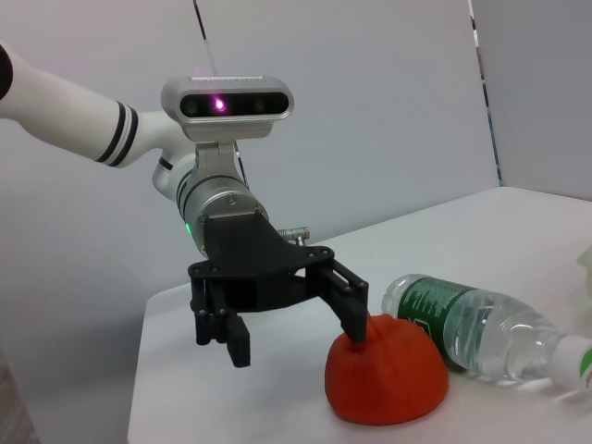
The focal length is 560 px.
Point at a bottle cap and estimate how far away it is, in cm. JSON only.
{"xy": [572, 355], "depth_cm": 33.5}
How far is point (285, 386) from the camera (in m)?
0.47
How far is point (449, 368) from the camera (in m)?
0.43
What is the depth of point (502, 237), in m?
0.70
